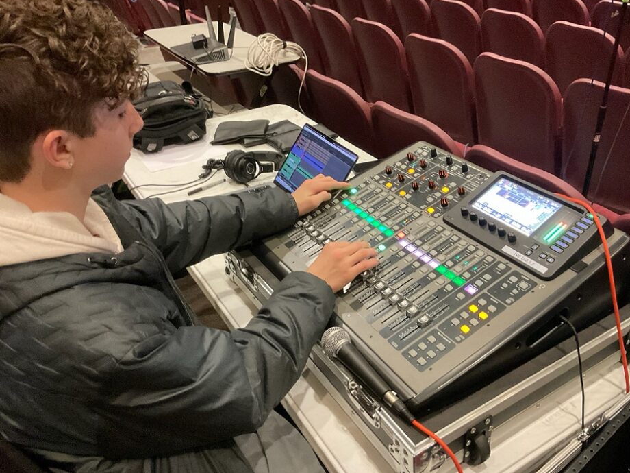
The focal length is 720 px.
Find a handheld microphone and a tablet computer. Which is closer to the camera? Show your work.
Handheld microphone: pixel (361, 368), depth: about 119.6 cm
Tablet computer: pixel (314, 160), depth: about 171.6 cm
Compare the depths: 119.6 < 171.6
Closer to the camera: handheld microphone
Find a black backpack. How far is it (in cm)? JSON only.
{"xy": [169, 116], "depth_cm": 222.1}
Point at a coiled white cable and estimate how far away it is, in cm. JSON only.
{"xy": [272, 56], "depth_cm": 275.3}
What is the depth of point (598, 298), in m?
1.264
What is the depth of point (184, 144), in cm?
224.4
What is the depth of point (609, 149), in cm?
212.1
